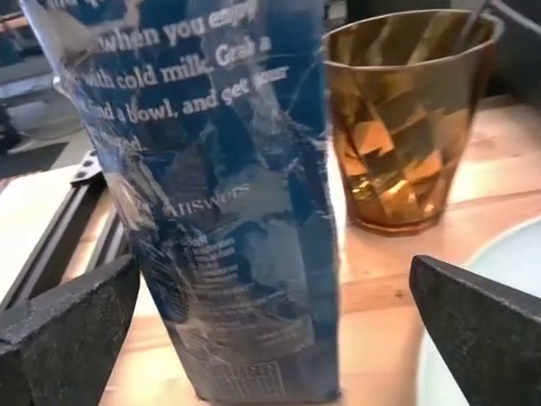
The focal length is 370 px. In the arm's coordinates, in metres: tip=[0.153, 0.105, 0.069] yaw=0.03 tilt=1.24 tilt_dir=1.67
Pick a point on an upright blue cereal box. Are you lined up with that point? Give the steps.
Upright blue cereal box: at (230, 226)
Where the gripper would land if lowered vertically: (277, 270)
Error right in the image ≈ -0.009 m
Error up in the image ≈ -0.002 m
Image right, in the arm's axes = (cos(yaw), sin(yaw)) = (cos(0.03), sin(0.03)) = (1.000, 0.030)
Image up, in the arm's axes = (-sin(yaw), cos(yaw)) = (-0.030, 1.000)
Move = error right × image right + error up × image up = -0.009 × (1.000, 0.030) + (-0.002) × (-0.030, 1.000) = (-0.009, -0.002) m
Goal = tip + move = (0.153, 0.105) + (-0.009, -0.002) = (0.144, 0.103) m
Distance to move = √((-0.009)² + (-0.002)²) = 0.009 m
Lined up (within 0.02 m)? 0.009 < 0.02, so yes
